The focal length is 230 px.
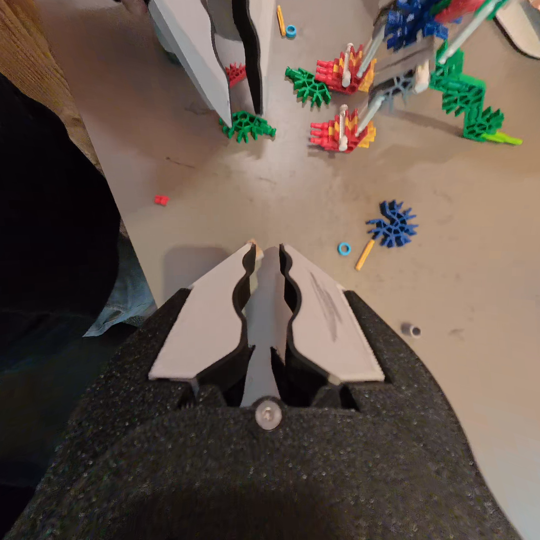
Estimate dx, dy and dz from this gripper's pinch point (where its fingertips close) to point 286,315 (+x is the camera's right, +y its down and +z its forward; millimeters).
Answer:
(12, 49, 16)

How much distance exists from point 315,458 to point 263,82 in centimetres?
19.2

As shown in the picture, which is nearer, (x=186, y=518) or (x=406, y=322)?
(x=186, y=518)

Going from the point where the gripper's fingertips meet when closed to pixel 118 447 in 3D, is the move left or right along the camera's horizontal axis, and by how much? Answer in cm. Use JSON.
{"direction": "left", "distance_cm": 3.1}

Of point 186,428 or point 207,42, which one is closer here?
point 186,428

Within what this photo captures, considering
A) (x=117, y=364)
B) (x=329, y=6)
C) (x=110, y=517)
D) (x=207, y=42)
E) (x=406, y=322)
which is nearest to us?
(x=110, y=517)

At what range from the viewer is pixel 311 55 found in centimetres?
19.6

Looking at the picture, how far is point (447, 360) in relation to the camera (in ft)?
0.556

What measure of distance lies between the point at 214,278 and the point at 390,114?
207 millimetres

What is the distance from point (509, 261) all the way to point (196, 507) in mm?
254

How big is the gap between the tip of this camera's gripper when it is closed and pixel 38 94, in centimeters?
95.9

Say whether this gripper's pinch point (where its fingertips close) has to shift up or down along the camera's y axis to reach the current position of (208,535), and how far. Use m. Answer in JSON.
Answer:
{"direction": "down", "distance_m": 0.058}

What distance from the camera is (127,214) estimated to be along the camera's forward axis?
171mm

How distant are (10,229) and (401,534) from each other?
0.758ft

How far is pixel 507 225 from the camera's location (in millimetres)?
185

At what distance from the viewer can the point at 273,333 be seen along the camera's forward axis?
166 mm

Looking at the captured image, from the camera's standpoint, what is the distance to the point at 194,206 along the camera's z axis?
17.5 centimetres

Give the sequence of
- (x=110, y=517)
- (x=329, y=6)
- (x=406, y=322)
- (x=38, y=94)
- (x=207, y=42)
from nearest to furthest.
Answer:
(x=110, y=517)
(x=207, y=42)
(x=406, y=322)
(x=329, y=6)
(x=38, y=94)

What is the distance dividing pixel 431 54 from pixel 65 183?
0.262 m

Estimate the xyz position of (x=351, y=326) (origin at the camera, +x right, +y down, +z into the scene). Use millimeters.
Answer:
(29, 20, 79)

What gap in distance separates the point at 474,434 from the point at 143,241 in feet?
0.918

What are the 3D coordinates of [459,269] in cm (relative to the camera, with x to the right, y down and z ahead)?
(15.0, -0.1, 17.9)

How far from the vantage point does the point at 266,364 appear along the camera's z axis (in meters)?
0.163

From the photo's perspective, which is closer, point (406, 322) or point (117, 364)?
point (117, 364)

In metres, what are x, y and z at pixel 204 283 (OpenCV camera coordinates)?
(-0.029, 0.006, 0.099)

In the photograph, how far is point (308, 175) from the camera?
183 millimetres

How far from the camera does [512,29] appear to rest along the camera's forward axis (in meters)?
0.205
